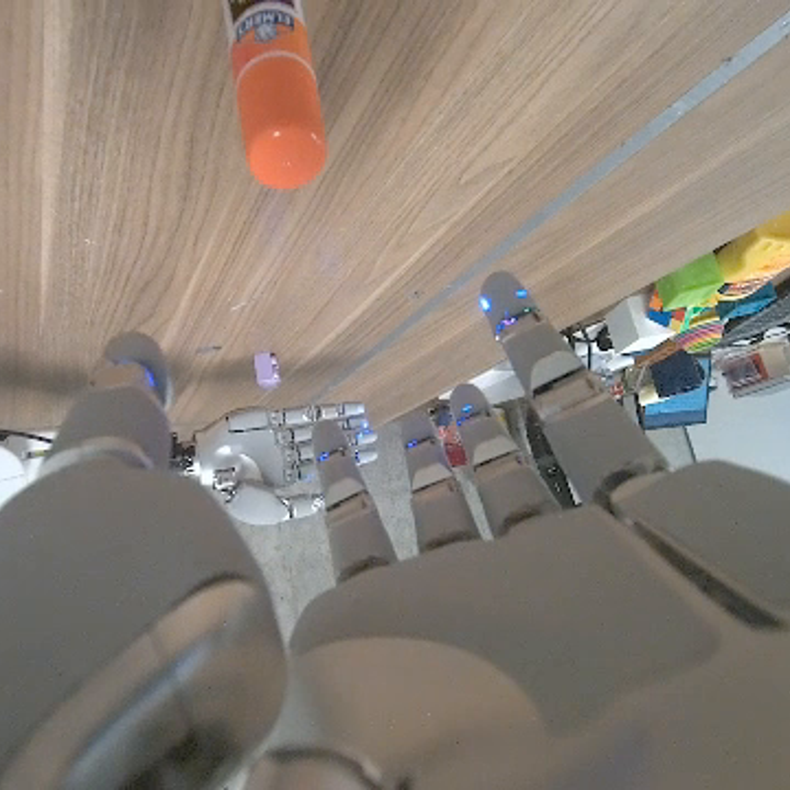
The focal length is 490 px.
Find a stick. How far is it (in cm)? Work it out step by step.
Location: (268, 88)
Endpoints: (235, 98), (316, 86)
Size in pixels = √((316 − 235)² + (98 − 86)²) = 82 px
True size ≈ 2.5 cm
Depth = focal length × true size ÷ size in pixels = 490 × 2.5 ÷ 82 = 14.9 cm
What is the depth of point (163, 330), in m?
0.467
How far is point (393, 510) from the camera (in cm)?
118.9
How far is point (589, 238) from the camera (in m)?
0.451
